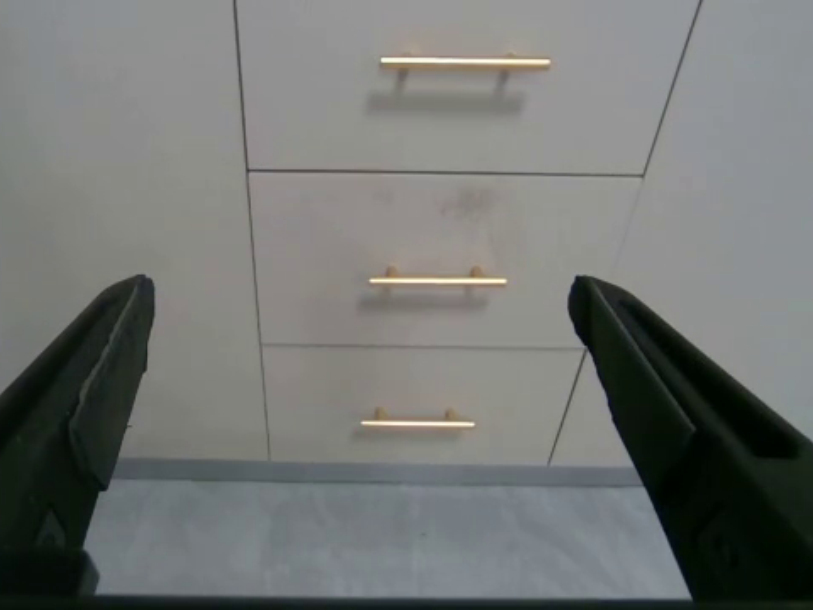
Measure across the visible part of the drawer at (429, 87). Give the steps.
Actual span ≈ 41.8 cm
Endpoints: (244, 87), (669, 87)
Apparent span = 669 - 244 = 425 px
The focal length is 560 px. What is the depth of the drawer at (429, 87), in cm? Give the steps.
Distance = focal length × actual span / apparent span = 560 × 41.8 / 425 = 55.1 cm
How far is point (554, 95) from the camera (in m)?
0.543
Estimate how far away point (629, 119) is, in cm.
55.9
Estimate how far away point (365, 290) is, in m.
0.669
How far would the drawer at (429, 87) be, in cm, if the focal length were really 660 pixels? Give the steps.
Distance = focal length × actual span / apparent span = 660 × 41.8 / 425 = 64.9 cm
